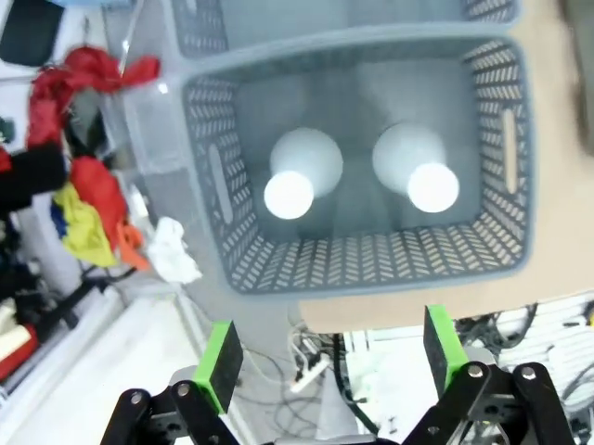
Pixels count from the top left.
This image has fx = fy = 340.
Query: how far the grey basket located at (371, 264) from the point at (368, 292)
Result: 4.5 cm
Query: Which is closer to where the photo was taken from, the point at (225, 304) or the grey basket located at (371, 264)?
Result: the grey basket located at (371, 264)
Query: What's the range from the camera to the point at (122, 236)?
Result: 126.5 cm
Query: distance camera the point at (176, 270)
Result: 151.4 cm
